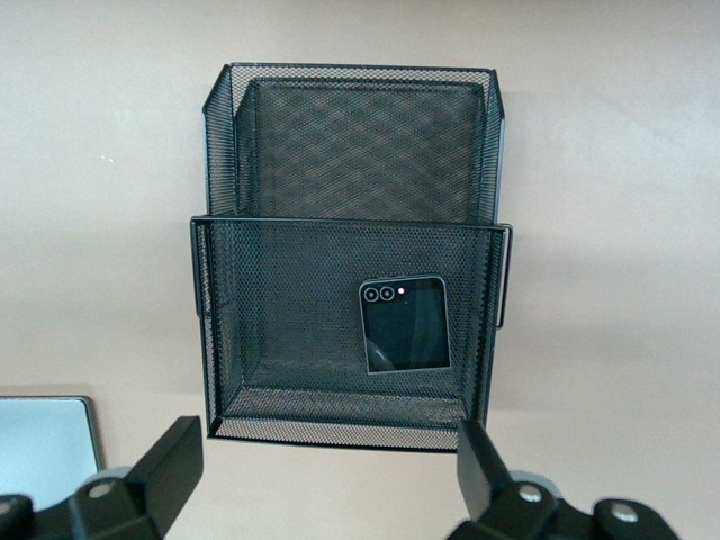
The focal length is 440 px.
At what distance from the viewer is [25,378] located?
557 mm

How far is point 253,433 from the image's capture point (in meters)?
0.39

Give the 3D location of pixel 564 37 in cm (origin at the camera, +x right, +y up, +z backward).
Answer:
(20.6, 24.0, -44.1)

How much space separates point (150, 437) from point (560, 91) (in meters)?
0.64

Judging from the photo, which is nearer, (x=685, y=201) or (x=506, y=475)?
(x=506, y=475)

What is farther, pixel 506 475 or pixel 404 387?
pixel 404 387

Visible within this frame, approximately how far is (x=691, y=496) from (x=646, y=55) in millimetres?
529

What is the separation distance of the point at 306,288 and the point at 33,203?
33.9 cm

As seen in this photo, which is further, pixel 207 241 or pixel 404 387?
pixel 404 387

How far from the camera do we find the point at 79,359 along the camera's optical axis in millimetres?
547

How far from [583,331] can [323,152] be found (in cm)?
36.3

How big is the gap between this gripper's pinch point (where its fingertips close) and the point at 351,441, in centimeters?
23.8

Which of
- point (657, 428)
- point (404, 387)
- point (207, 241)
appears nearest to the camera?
point (207, 241)

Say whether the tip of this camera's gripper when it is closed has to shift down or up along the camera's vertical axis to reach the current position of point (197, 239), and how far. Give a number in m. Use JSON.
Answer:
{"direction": "up", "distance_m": 0.087}

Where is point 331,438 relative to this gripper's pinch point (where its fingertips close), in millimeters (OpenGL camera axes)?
(-17, -88, -223)

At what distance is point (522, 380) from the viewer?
1.716ft

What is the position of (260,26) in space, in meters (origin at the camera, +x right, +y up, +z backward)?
(-0.107, 0.257, -0.453)

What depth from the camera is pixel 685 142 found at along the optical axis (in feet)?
1.50

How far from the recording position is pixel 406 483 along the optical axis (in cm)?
56.2

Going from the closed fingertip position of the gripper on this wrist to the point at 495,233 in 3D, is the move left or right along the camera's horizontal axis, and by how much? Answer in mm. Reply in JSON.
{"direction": "right", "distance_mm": 118}

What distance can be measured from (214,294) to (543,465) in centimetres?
45.3

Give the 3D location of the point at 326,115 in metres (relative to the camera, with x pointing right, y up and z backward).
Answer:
(-0.039, 0.169, -0.469)

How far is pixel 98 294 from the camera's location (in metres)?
0.53

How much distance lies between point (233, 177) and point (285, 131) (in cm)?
9.2

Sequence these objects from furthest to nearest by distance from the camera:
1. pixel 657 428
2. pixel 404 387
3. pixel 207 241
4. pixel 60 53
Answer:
1. pixel 657 428
2. pixel 60 53
3. pixel 404 387
4. pixel 207 241

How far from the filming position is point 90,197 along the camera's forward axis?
19.74 inches

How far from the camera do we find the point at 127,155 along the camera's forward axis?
489mm
